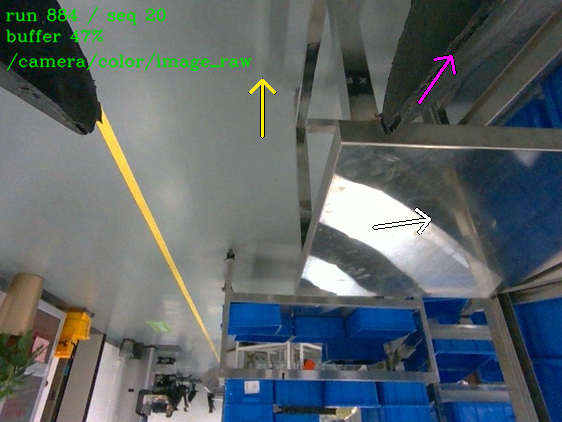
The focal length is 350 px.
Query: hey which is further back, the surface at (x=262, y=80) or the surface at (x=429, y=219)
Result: the surface at (x=262, y=80)
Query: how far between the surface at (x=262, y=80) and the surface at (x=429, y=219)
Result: 921 millimeters
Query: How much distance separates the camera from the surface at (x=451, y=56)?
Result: 69 millimeters
